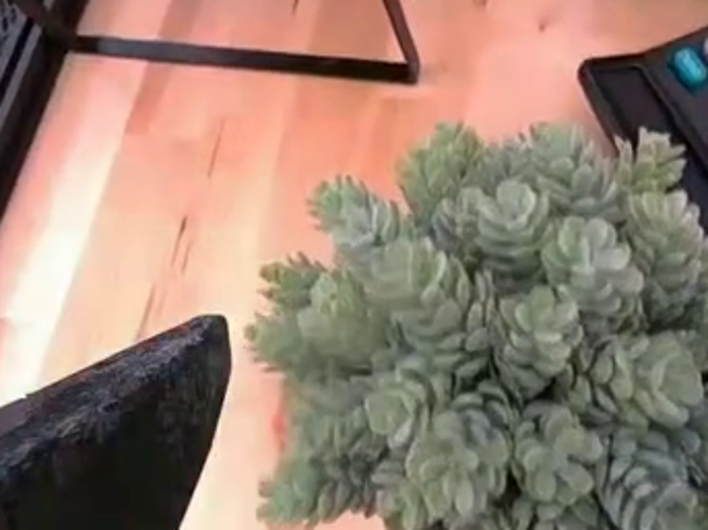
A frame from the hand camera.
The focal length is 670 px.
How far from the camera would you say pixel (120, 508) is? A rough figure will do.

about 8 cm

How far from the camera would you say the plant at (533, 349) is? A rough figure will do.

about 13 cm

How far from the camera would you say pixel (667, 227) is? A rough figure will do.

about 14 cm

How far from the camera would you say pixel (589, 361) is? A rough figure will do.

about 13 cm

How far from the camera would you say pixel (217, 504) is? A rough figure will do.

about 29 cm

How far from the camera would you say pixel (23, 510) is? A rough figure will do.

about 7 cm

